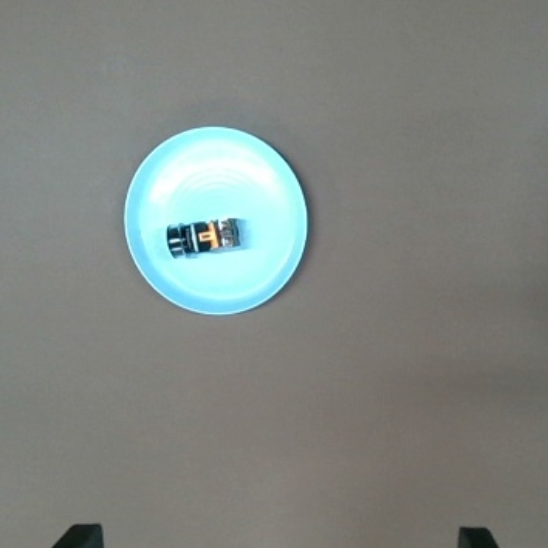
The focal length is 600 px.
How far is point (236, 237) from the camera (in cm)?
60.0
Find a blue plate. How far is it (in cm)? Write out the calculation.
Pixel: (209, 172)
Edges: (215, 127), (215, 313)
Size in the image = 313 − 127 = 186 px
Real size ≈ 18.5 cm
Distance from the camera = focal length × real size / size in the image = 600 × 18.5 / 186 = 59.7 cm
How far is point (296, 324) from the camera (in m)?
0.634
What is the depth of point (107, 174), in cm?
61.5
